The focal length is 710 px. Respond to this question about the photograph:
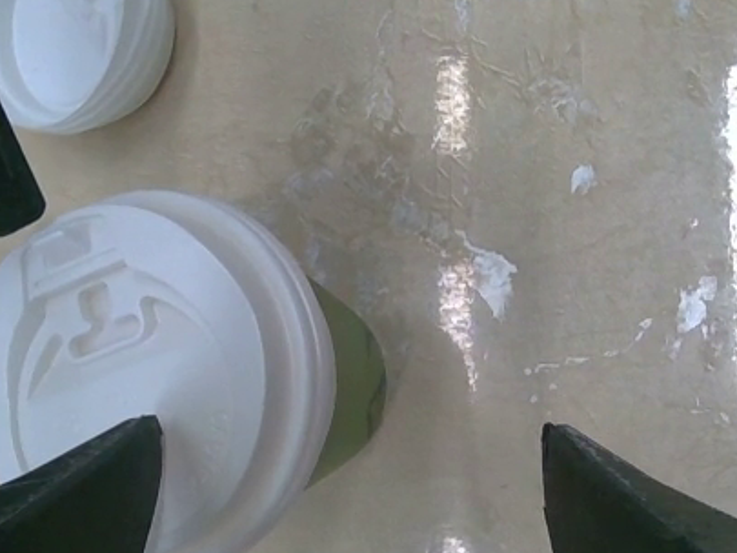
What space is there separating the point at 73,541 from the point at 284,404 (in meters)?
0.052

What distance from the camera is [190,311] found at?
14.9cm

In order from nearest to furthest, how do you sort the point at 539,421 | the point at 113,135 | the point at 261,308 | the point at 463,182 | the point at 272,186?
the point at 261,308
the point at 539,421
the point at 463,182
the point at 272,186
the point at 113,135

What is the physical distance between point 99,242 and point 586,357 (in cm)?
16.6

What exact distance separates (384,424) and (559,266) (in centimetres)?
8.6

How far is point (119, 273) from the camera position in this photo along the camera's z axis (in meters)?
0.155

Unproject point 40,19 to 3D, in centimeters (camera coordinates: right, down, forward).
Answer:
(-14.0, -10.9, 31.2)

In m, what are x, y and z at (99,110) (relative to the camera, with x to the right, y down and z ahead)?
(-0.108, -0.066, 0.291)

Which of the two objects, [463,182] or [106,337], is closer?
[106,337]

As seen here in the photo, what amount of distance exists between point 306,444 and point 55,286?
6.7cm

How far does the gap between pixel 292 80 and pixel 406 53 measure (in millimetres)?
48

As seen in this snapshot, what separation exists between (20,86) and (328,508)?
0.727ft

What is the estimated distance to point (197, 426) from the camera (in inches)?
5.82

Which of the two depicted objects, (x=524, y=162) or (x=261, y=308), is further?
(x=524, y=162)

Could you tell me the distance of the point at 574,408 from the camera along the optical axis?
243mm

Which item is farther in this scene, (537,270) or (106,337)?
(537,270)

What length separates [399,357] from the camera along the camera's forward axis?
0.863 feet

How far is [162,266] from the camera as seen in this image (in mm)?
150

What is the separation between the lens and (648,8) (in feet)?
0.849

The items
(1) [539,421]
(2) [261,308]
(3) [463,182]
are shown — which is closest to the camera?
(2) [261,308]

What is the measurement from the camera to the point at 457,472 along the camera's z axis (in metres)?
0.251

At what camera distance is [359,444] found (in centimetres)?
25.3

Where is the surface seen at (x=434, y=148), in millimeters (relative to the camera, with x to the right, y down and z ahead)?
(25, -48, 272)
